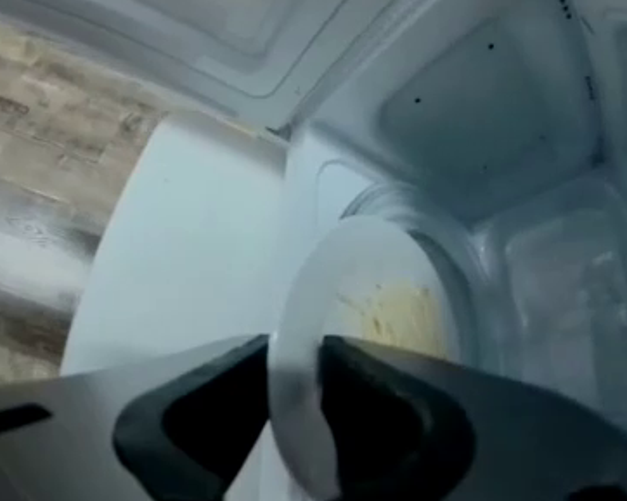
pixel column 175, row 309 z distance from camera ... 0.14 metres.
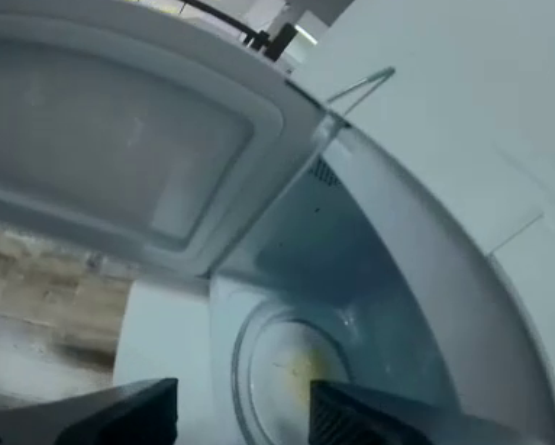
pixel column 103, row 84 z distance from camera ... 0.12 metres.
